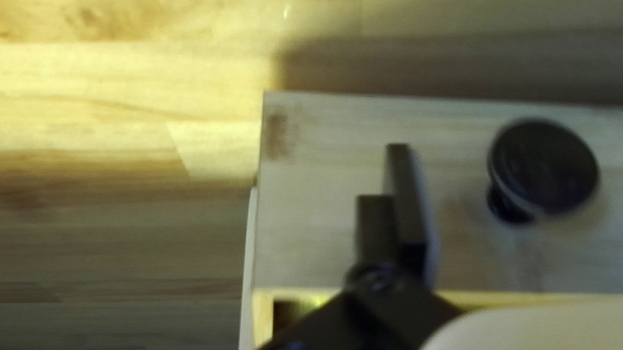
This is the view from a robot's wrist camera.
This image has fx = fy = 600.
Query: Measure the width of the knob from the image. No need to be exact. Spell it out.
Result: Three centimetres.
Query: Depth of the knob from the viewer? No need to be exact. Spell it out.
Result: Sixteen centimetres.
